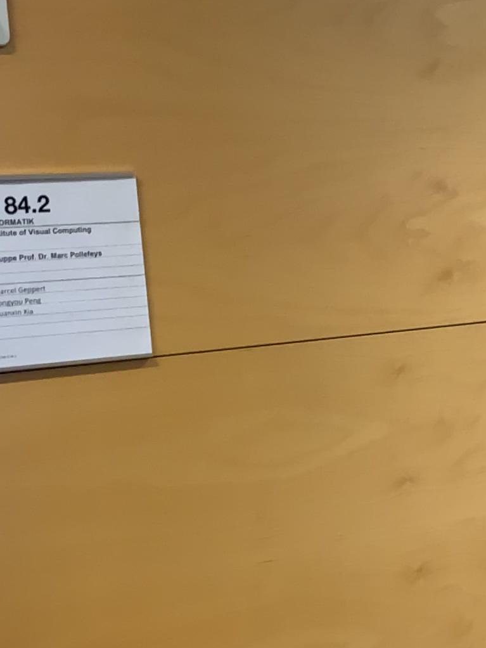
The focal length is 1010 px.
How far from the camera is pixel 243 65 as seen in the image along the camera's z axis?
1.23 m

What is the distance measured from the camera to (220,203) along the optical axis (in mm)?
1211

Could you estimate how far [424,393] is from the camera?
1319 millimetres

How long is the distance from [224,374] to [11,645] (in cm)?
39

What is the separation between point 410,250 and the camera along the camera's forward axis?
4.32 feet

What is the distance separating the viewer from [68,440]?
113cm

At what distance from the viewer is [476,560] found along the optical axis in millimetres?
1334

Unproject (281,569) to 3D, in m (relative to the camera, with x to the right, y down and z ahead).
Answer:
(0.05, 0.30, 1.22)

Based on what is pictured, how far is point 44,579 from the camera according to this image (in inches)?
43.5

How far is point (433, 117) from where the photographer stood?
1337mm

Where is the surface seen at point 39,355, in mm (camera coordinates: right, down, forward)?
(-226, 35, 1114)

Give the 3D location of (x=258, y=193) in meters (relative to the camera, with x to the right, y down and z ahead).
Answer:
(0.02, -0.16, 1.23)

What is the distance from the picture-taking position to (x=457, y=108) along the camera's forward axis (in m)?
1.35
